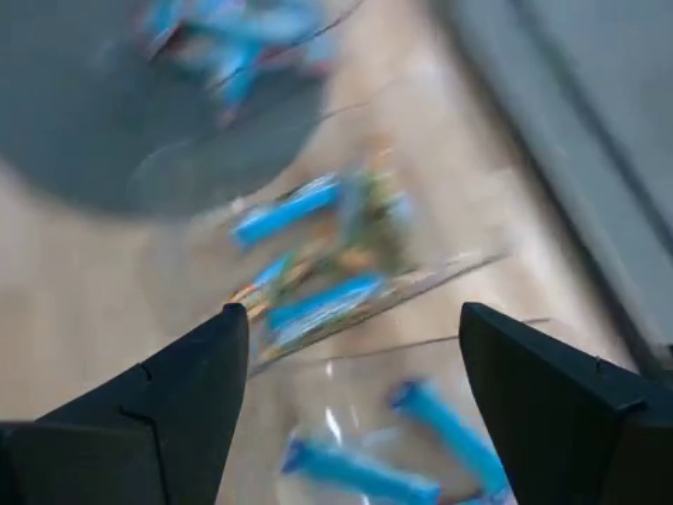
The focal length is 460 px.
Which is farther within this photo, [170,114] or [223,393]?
[170,114]

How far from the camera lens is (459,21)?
0.56m

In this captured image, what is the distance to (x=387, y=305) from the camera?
420 mm

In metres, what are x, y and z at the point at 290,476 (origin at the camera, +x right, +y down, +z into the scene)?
(-0.037, 0.180, 0.365)

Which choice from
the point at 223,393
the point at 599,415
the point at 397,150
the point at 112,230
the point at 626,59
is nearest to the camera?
the point at 599,415

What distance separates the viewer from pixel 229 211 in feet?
1.41

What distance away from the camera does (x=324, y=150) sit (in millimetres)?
471

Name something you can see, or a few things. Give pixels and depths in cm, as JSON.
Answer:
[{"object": "blue bars", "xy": [439, 420], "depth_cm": 37.5}]

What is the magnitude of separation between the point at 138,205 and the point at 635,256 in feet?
5.75

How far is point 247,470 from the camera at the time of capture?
361 millimetres

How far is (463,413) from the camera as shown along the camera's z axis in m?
0.41

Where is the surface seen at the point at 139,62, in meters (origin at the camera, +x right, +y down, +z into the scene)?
(-0.201, -0.194, 0.460)

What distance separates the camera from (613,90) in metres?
1.89

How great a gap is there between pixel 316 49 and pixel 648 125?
74.77 inches

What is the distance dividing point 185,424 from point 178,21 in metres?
0.48

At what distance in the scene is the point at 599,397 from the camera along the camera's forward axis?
0.06 m

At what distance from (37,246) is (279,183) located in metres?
0.22

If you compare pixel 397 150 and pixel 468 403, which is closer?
pixel 468 403
